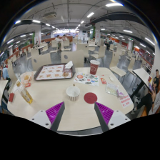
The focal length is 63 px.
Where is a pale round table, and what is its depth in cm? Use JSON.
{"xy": [43, 96], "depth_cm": 37.0}
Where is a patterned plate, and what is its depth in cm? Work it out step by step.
Location: (87, 78)
Edges: (75, 77), (98, 81)
Span in pixels = √((98 - 75)² + (81 - 77)²) = 23 px
Actual span ≈ 21.0 cm
Depth = focal length · actual span / span in pixels = 63 · 21.0 / 23 = 57.5 cm
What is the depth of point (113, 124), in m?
0.06
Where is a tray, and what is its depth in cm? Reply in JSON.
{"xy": [53, 72], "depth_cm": 58.3}
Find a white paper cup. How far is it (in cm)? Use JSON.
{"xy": [72, 92], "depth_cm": 40.8}
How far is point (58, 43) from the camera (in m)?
3.25
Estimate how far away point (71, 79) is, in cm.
53.2
